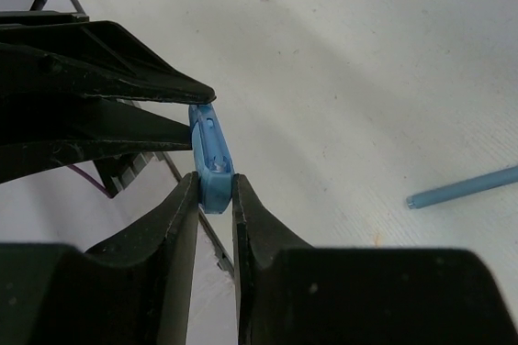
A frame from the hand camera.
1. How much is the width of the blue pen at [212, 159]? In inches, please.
Approximately 0.6 inches.
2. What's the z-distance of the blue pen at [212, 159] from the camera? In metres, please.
Approximately 0.147 metres.
